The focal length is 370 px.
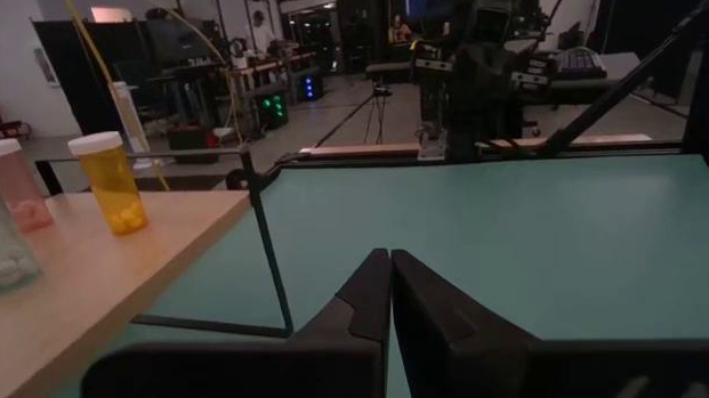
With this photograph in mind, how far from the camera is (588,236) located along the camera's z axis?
421mm

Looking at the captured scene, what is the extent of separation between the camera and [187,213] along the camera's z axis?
0.838 ft

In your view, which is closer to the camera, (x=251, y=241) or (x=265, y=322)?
(x=265, y=322)

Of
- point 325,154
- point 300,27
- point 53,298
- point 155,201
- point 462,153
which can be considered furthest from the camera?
point 300,27

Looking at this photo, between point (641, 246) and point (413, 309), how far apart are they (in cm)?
43.2

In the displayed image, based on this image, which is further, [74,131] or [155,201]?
[74,131]

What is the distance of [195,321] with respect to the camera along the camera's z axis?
371 millimetres

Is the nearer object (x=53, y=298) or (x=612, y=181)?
(x=53, y=298)

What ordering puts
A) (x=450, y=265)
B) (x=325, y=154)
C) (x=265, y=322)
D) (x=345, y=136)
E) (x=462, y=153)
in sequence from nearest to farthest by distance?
(x=265, y=322) → (x=450, y=265) → (x=462, y=153) → (x=325, y=154) → (x=345, y=136)

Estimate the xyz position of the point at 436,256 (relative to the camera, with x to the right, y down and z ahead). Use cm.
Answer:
(9.5, 6.6, 42.6)

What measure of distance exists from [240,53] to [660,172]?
4.944 metres

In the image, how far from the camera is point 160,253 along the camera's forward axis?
209 millimetres

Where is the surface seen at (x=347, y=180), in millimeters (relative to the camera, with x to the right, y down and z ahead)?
(-12, -33, 677)

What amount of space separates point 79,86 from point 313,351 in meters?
5.951

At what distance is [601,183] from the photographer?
54.0cm

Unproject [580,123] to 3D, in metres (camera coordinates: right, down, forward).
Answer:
(0.377, -0.126, 0.611)

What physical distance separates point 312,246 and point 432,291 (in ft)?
1.353

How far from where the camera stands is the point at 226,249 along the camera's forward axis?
1.651ft

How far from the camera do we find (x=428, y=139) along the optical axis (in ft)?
2.513

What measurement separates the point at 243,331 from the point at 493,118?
1.818 feet

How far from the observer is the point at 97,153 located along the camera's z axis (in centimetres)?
21.9

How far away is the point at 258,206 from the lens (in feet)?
0.925

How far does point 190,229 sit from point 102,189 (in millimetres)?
58
